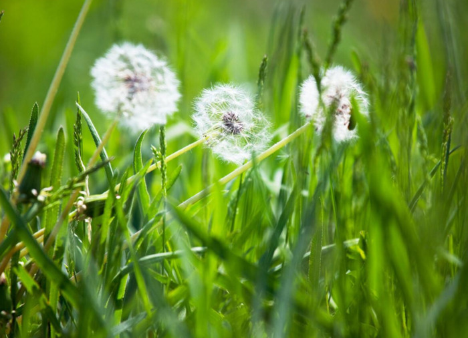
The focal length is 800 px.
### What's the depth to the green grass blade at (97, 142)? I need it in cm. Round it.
38 centimeters

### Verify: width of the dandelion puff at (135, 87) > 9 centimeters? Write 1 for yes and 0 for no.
0

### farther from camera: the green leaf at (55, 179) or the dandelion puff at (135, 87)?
The dandelion puff

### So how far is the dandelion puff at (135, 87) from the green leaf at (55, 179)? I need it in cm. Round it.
8 centimeters

